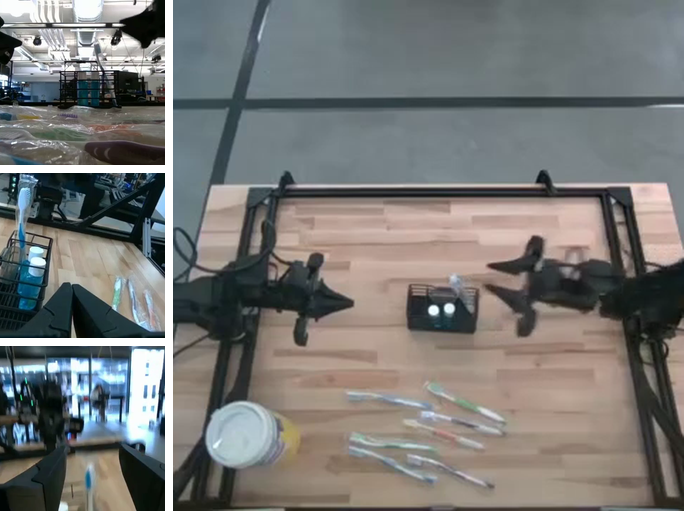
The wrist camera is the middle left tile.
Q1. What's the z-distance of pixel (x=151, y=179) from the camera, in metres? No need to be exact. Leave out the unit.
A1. 0.58

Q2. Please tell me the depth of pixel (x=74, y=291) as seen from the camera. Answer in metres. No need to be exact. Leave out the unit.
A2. 0.09

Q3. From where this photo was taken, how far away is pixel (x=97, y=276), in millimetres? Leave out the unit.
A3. 469

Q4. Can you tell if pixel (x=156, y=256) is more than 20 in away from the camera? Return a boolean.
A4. True

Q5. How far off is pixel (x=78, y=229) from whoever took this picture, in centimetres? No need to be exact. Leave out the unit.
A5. 66

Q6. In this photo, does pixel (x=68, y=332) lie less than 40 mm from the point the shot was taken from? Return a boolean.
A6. False

